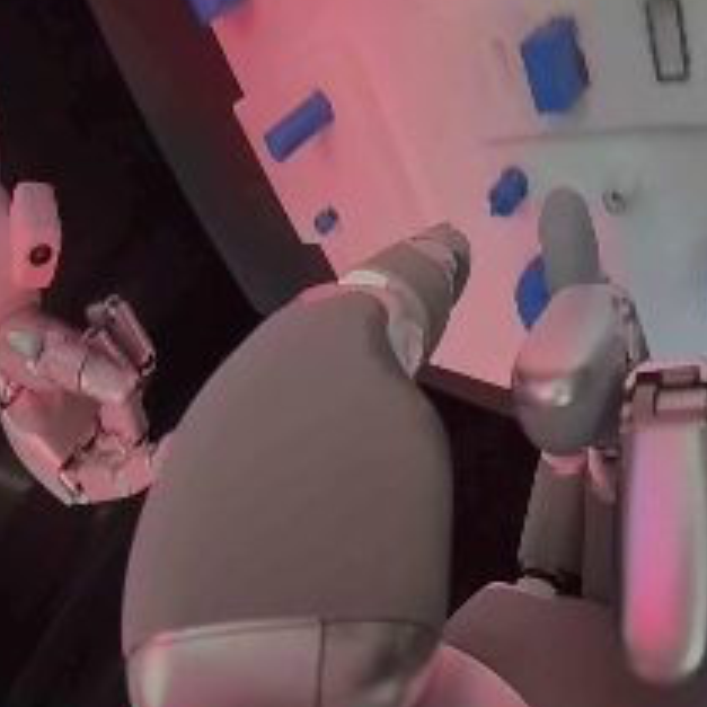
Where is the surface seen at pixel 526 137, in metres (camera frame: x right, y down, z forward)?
(0.070, -0.075, 0.178)

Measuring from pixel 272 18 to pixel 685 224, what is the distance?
0.238 m

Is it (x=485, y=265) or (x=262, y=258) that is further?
(x=262, y=258)

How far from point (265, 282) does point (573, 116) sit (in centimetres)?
42.7

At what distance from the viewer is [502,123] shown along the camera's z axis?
0.175 metres

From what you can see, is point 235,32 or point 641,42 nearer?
point 641,42

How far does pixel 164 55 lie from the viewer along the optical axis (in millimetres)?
391

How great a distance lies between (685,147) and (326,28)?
0.592ft

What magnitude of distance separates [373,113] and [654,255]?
0.151 metres

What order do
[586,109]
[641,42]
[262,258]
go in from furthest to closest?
[262,258], [586,109], [641,42]

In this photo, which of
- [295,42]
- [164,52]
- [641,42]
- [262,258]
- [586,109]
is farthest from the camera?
[262,258]

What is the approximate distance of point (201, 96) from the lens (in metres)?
0.380

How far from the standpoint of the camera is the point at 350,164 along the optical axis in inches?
10.42

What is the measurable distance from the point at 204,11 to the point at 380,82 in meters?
0.113

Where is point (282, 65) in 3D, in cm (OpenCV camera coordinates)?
(-5.0, -13.6, 26.4)

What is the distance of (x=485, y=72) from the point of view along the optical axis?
0.543ft

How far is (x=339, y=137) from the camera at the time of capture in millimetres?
256

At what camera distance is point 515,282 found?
0.244 meters

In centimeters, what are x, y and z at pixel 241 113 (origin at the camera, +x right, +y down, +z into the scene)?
(-8.9, -13.8, 32.8)

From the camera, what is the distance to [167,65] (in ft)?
1.302

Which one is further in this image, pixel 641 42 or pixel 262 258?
pixel 262 258

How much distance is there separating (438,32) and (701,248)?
0.433 ft

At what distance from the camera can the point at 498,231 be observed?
0.226 metres
